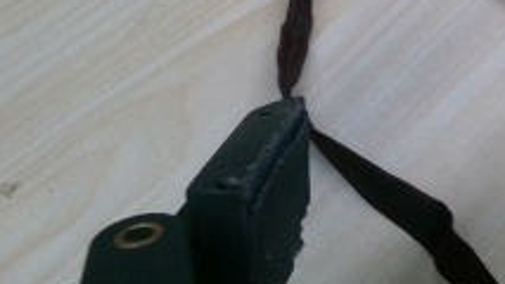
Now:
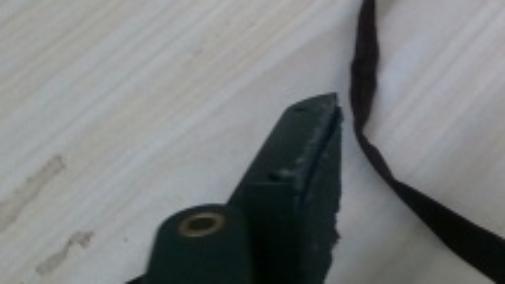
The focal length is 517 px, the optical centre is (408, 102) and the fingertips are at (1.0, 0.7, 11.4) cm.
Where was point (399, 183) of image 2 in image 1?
[323, 138]
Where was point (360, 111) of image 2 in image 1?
[290, 72]
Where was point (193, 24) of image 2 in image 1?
out of view
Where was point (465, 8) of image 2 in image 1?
out of view
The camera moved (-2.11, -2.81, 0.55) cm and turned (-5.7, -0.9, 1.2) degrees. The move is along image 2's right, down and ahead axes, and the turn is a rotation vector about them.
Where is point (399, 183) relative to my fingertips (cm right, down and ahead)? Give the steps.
Same point in image 1: (323, 138)
Lens distortion: small
With the camera's turn undone = (323, 138) rotated by (5.7, 0.9, -1.2) degrees = (332, 88)
Shift in y = 88 − 183 = -95 px
Pixels from centre = 88 − 102 = -14 px
Depth = (focal length × move down − pixels from centre × move ahead) / shift = (517 × (-2.81) − (-14) × 0.55) / (-95) = (-1452.77 − (-7.7)) / (-95) = -1445.07 / (-95) = 15.2 cm
Right of the camera = (x − centre x) × depth / focal length = (399 − 408) × 15.2 / 517 = -0.3 cm
Down from the camera = (y − centre y) × depth / focal length = (183 − 102) × 15.2 / 517 = 2.4 cm
Offset = (right, down, depth) − fingertips = (-0.3, 2.4, 15.2) − (1.0, 0.7, 11.4) = (-1.3, 1.7, 3.8) cm
Between the fingers? no
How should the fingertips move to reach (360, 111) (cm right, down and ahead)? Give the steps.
Same point in image 1: (290, 72)
Lens distortion: small
With the camera's turn undone = (290, 72) rotated by (5.7, 0.9, -1.2) degrees = (296, 23)
Shift in y = 23 − 111 = -88 px
Pixels from centre = 23 − 102 = -79 px
Depth = (focal length × move down − pixels from centre × move ahead) / shift = (517 × (-2.81) − (-79) × 0.55) / (-88) = (-1452.77 − (-43.45)) / (-88) = -1409.32 / (-88) = 16.0 cm
Right of the camera = (x − centre x) × depth / focal length = (360 − 408) × 16.0 / 517 = -1.5 cm
Down from the camera = (y − centre y) × depth / focal length = (111 − 102) × 16.0 / 517 = 0.3 cm
Offset = (right, down, depth) − fingertips = (-1.5, 0.3, 16.0) − (1.0, 0.7, 11.4) = (-2.5, -0.4, 4.6) cm
Between the fingers? no
